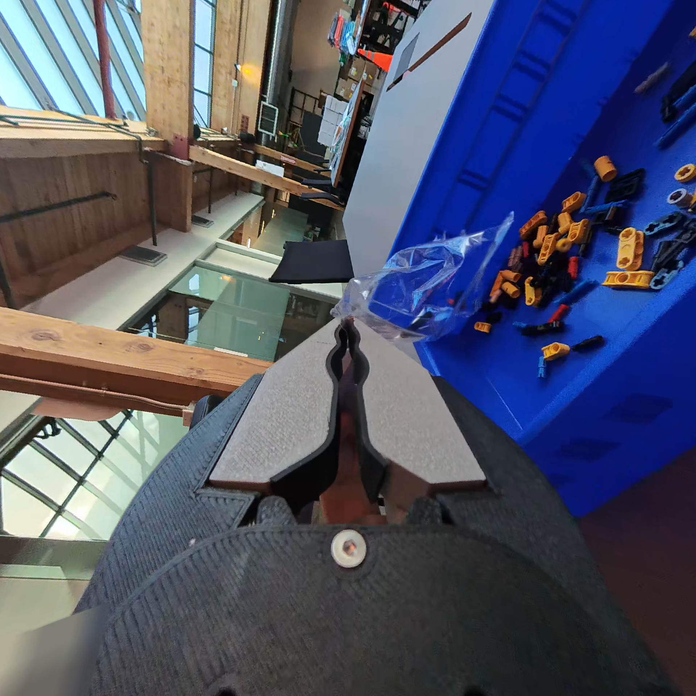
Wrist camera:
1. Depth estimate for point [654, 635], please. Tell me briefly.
13 cm or so.
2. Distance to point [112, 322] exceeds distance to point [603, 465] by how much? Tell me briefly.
Approximately 275 cm.
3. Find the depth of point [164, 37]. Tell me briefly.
365 cm, roughly.
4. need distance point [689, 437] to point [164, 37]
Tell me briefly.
Approximately 581 cm.
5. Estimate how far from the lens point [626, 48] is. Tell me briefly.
19 cm from the camera.
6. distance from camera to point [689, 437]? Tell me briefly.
12 cm from the camera.
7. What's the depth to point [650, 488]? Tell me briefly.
Roughly 14 cm.
